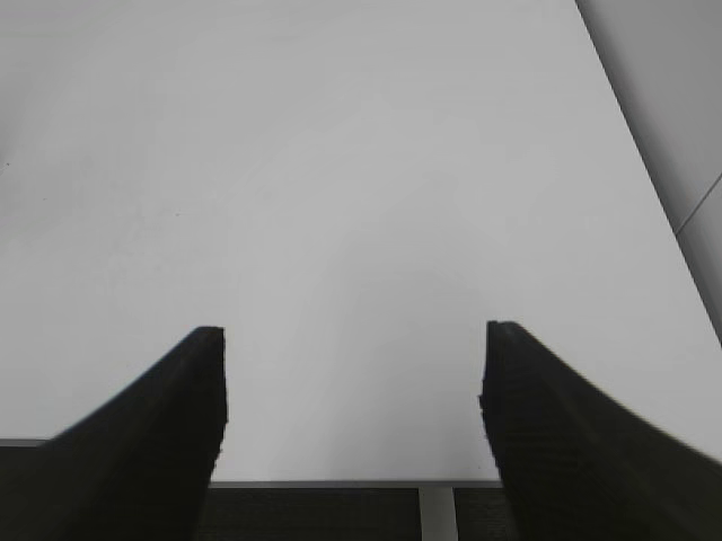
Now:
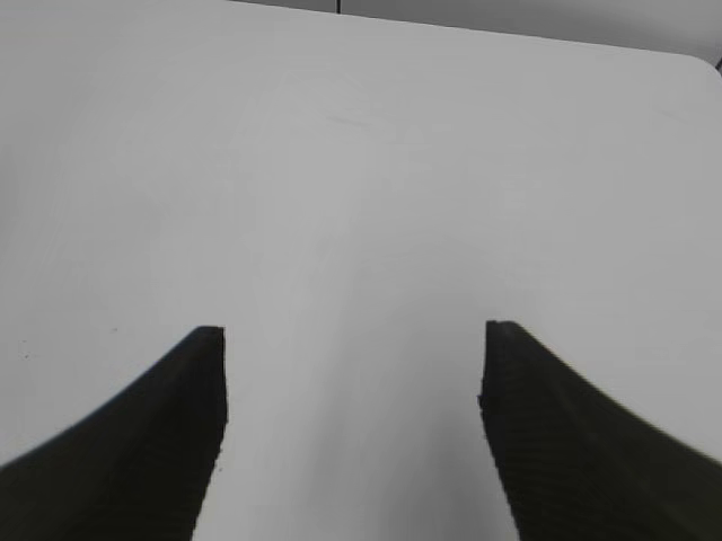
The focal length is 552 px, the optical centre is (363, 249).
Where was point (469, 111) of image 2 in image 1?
[372, 26]
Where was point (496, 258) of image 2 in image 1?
[398, 116]
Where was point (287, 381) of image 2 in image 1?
[251, 202]
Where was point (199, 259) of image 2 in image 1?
[177, 138]
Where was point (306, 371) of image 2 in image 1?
[265, 195]
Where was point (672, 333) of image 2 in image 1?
[523, 146]
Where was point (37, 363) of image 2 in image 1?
[66, 210]
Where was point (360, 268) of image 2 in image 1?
[298, 132]
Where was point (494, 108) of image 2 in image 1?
[391, 23]
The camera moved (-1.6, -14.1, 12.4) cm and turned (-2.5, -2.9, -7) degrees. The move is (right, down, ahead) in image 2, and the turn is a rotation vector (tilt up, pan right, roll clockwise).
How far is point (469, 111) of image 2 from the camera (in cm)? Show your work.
Same point in image 1: (372, 26)
Lens distortion: small
Corrected for the turn = (372, 26) rotated by (2.5, 2.9, 7) degrees = (430, 1)
Shift in y = 1 − 111 = -110 px
Pixels from centre = 1 − 249 = -248 px
Depth = (focal length × move down − pixels from centre × move ahead) ÷ shift = (552 × (-14.1) − (-248) × 12.4) ÷ (-110) = (-7783.2 − (-3075.2)) ÷ (-110) = -4708 ÷ (-110) = 42.8 cm
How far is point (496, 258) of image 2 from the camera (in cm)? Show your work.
Same point in image 1: (398, 116)
Lens distortion: small
Corrected for the turn = (398, 116) rotated by (2.5, 2.9, 7) degrees = (444, 97)
Shift in y = 97 − 258 = -161 px
Pixels from centre = 97 − 249 = -152 px
Depth = (focal length × move down − pixels from centre × move ahead) ÷ shift = (552 × (-14.1) − (-152) × 12.4) ÷ (-161) = (-7783.2 − (-1884.8)) ÷ (-161) = -5898.4 ÷ (-161) = 36.6 cm
